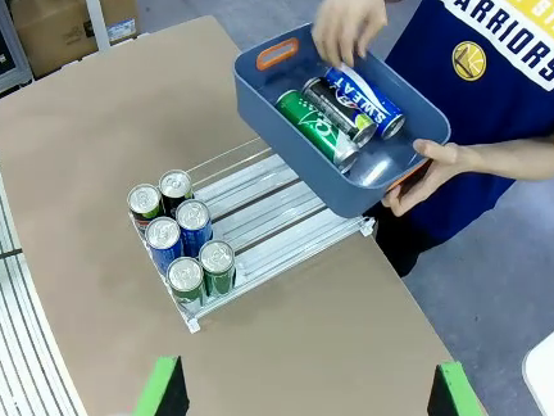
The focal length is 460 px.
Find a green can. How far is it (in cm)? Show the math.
Pixel: (325, 135)
Edge pixels: (283, 94), (353, 163)
Size in pixels = sqrt((353 - 283)^2 + (163 - 94)^2) = 98 px
Actual size: about 14.2 cm
Distance from the camera = focal length * actual size / size in pixels = 460 * 14.2 / 98 = 66.7 cm
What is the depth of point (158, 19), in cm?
215.6
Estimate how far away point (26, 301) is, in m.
0.85
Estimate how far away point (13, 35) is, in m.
1.55
